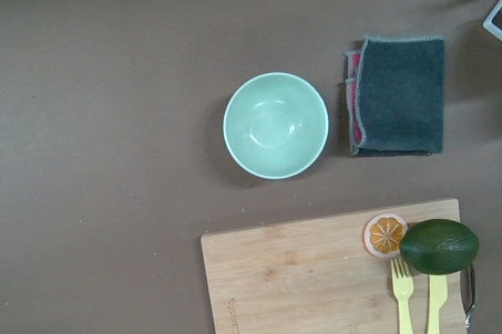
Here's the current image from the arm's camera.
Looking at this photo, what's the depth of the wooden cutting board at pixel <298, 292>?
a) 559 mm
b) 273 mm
a)
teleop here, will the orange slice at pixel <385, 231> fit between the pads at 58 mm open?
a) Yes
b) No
a)
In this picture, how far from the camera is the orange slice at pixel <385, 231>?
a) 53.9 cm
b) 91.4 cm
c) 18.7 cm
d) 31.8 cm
a)
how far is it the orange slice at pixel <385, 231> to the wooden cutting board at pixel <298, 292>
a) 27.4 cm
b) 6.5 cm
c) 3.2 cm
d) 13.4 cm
d)
